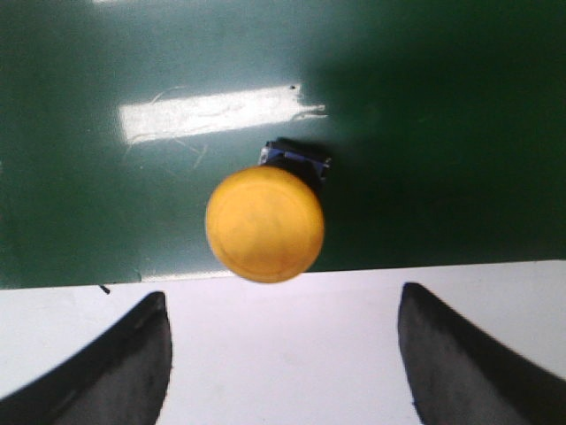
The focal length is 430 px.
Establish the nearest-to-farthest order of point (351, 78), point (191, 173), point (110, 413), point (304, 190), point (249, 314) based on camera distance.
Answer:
point (110, 413), point (304, 190), point (351, 78), point (191, 173), point (249, 314)

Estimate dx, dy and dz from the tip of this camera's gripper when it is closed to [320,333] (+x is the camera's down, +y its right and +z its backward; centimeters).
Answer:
(5.9, 2.5, -18.6)

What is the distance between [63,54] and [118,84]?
0.031m

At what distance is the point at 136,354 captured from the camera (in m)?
0.090

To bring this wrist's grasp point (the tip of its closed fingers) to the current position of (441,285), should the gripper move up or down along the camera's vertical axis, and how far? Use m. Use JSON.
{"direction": "down", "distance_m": 0.022}

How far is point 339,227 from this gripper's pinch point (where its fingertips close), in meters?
0.098

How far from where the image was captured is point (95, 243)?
23.2 centimetres

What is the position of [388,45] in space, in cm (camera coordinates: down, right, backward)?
(-6.7, 4.6, -18.7)

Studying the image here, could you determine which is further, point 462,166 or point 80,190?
point 80,190

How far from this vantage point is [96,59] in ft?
0.685

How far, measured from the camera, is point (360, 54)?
18.9 centimetres

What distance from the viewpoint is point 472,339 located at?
8.4 cm

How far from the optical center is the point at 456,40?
0.182 m

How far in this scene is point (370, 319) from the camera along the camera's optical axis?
29.4 centimetres

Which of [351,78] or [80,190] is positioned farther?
[80,190]

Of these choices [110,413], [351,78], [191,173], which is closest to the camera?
[110,413]

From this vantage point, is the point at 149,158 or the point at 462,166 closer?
the point at 462,166

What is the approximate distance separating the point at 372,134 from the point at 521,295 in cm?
16.1

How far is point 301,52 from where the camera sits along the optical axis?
0.632 ft

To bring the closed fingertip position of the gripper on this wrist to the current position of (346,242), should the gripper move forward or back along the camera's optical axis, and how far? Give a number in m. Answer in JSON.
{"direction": "forward", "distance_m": 0.093}

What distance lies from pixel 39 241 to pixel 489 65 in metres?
0.238

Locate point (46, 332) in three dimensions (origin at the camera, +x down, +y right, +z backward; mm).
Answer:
(100, -180, -339)

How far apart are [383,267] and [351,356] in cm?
11.9

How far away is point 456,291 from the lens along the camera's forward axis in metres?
0.281

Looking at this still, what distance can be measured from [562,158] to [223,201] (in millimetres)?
147

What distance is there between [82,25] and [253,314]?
0.204m

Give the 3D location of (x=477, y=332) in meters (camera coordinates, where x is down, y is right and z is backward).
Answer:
(0.026, 0.039, -0.088)
